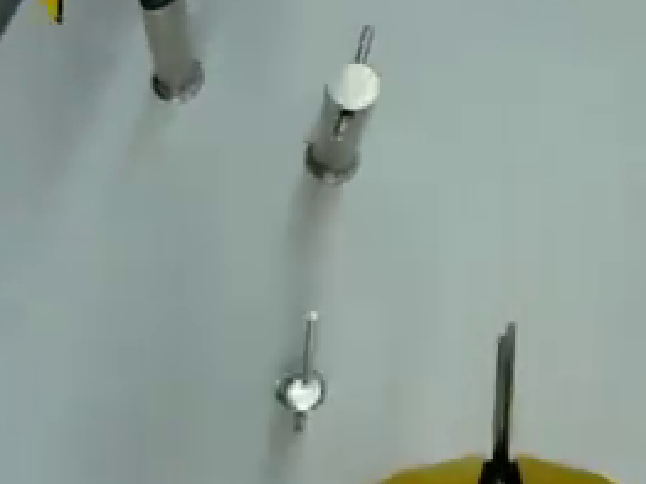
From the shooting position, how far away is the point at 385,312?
0.23 m

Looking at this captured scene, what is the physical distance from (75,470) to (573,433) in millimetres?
230

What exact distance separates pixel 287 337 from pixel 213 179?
0.08m

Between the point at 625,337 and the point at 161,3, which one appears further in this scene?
the point at 625,337

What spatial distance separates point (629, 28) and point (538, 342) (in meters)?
0.23

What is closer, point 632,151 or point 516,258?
point 516,258

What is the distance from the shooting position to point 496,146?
0.832 feet

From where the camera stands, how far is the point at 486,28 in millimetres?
275

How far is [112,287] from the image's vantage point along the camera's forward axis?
217 millimetres

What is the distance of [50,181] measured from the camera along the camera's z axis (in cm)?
22.5

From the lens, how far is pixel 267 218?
23.2 cm

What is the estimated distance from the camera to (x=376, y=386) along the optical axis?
8.53 inches

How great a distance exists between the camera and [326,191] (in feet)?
0.78

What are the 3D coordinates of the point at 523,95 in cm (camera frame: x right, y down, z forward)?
(10.8, -8.2, 26.5)

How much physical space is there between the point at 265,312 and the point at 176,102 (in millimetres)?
108

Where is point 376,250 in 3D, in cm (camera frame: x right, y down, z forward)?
(2.4, 0.4, 23.3)

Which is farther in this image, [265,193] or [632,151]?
[632,151]
